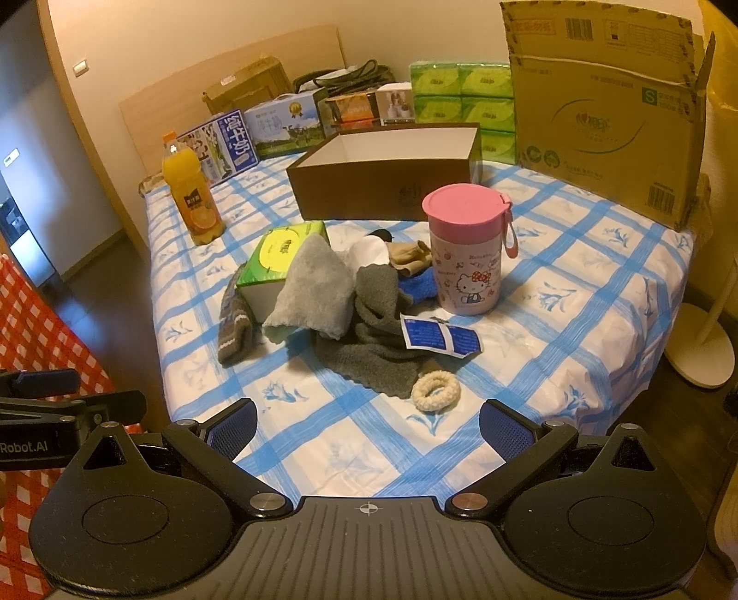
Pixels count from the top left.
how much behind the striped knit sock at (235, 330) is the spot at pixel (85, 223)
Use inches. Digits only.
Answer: 68
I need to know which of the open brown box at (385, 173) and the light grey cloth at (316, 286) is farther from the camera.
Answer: open brown box
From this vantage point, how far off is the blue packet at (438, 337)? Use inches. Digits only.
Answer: 14
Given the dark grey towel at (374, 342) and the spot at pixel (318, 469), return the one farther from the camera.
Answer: dark grey towel at (374, 342)
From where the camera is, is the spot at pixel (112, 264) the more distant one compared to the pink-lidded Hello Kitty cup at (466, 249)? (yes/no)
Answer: Yes
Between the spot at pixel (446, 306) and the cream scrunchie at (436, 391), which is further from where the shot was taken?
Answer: spot at pixel (446, 306)
